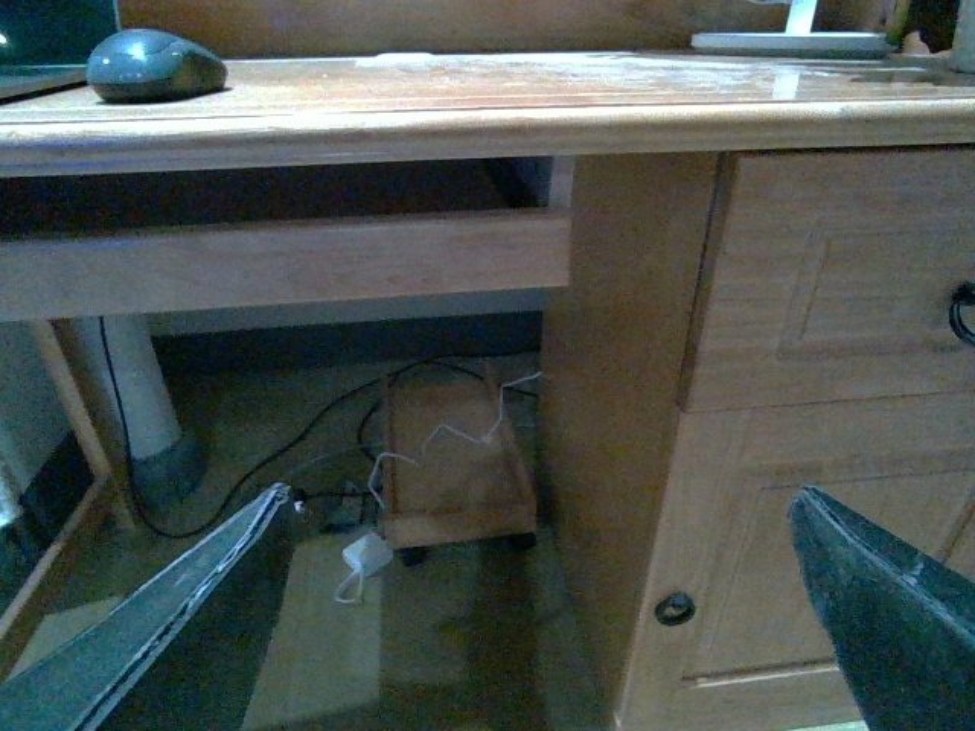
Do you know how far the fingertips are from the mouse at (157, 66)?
412 millimeters
